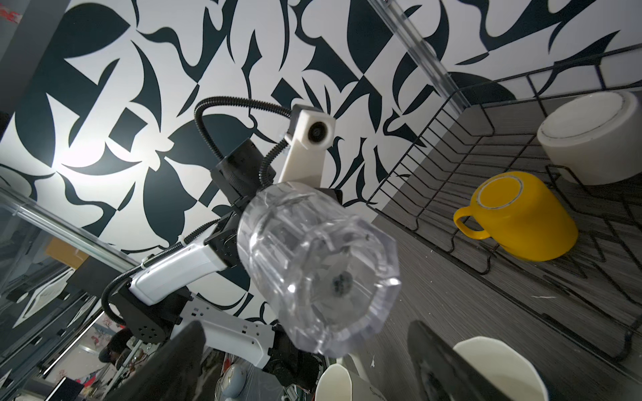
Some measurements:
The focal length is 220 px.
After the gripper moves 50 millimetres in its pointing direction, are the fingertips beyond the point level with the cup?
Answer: No
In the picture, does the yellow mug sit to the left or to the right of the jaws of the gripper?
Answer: right
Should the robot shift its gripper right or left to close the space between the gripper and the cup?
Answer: right
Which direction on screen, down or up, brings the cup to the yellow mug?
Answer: up
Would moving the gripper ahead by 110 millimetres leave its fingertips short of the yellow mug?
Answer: Yes
